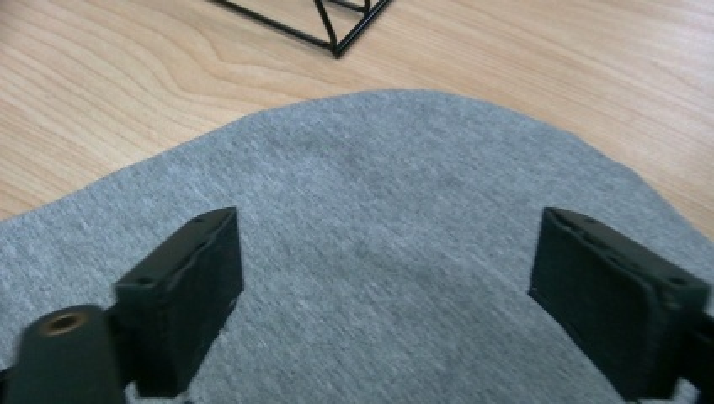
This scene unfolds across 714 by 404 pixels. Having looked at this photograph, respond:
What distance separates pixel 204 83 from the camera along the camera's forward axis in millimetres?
174

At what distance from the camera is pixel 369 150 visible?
0.150 m

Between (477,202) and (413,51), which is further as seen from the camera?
(413,51)

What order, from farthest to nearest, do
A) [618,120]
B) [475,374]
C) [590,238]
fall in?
[618,120] > [475,374] > [590,238]

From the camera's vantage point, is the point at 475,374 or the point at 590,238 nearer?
the point at 590,238

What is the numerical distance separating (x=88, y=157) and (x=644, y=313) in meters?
0.190

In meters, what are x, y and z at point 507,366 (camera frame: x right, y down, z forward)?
(0.047, 0.051, 0.114)

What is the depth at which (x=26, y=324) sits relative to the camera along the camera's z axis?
0.118 m

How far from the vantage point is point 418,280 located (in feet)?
0.416

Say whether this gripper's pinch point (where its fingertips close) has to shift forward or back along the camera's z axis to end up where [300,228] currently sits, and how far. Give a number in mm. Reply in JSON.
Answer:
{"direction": "forward", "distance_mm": 23}

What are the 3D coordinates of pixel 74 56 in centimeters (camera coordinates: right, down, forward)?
(-14.1, -7.3, 18.2)

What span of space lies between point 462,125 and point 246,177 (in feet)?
0.304

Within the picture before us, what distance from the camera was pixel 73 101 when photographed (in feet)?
0.552

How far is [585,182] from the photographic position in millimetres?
143

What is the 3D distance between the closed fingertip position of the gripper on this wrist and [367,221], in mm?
25

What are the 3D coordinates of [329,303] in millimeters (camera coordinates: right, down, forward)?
(-9, 34, 123)

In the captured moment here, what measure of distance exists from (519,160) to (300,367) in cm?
11.4

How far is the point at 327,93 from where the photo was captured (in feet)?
0.563

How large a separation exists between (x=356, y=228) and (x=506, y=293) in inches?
2.23

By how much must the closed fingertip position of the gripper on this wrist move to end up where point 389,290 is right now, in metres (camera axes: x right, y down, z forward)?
(0.003, 0.024, 0.013)

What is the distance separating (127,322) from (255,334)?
0.063 metres

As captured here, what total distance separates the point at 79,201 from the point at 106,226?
0.017 meters

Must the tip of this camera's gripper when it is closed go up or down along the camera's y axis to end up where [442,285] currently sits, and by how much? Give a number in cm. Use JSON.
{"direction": "down", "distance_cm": 2.2}

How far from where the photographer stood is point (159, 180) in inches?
5.62

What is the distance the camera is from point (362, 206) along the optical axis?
14.0 cm

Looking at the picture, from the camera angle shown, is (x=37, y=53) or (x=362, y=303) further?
(x=37, y=53)

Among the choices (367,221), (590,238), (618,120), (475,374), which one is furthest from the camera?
(618,120)
